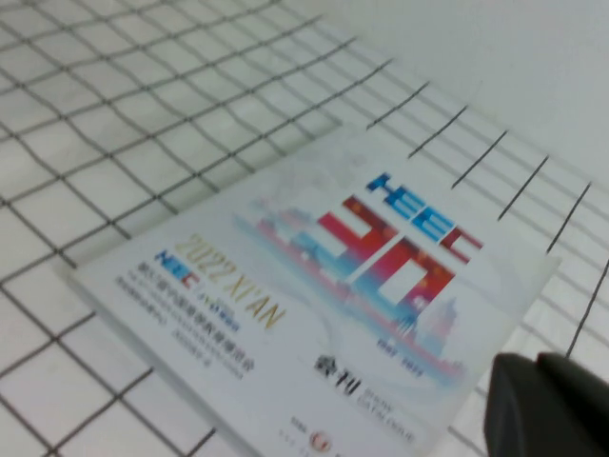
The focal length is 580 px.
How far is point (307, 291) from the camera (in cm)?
37.3
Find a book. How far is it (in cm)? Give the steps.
Position in the image: (328, 305)
Opposite edges: (194, 208), (464, 401)
Apparent size = √((464 − 194)² + (401 − 208)²) = 332 px
True size ≈ 21.3 cm
Depth = focal length × true size ÷ apparent size = 580 × 21.3 ÷ 332 = 37.2 cm
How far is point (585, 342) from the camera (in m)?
0.429
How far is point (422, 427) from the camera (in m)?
0.334
